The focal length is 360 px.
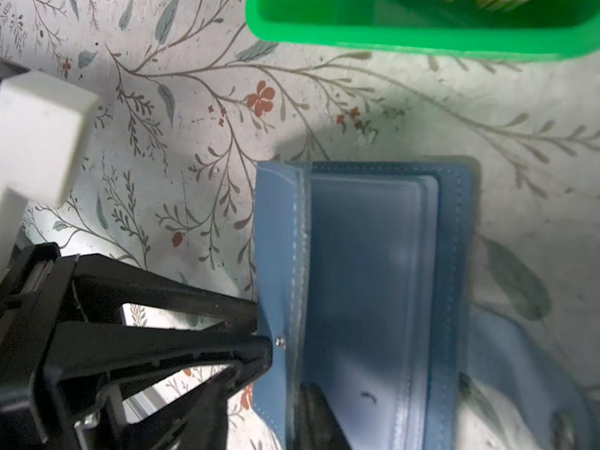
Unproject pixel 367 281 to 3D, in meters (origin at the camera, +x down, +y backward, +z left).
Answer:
(0.018, -0.130, -0.023)

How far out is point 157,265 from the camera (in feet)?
0.71

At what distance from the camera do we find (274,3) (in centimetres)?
11.3

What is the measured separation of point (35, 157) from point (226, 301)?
9.5 centimetres

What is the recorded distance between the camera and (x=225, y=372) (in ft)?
0.48

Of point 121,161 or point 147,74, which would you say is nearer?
point 147,74

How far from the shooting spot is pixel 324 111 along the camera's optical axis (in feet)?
0.48

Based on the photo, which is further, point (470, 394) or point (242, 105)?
point (242, 105)

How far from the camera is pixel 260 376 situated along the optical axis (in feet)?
0.53

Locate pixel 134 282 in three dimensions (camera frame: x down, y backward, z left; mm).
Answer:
(22, -147, 70)

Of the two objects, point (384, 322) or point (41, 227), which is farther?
point (41, 227)

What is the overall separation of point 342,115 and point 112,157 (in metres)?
0.18

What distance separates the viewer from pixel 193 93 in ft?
0.62

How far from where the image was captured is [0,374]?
98mm

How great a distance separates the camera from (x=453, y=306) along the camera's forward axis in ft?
0.40

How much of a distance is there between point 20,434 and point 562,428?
0.494 ft

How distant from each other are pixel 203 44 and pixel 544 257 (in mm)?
171
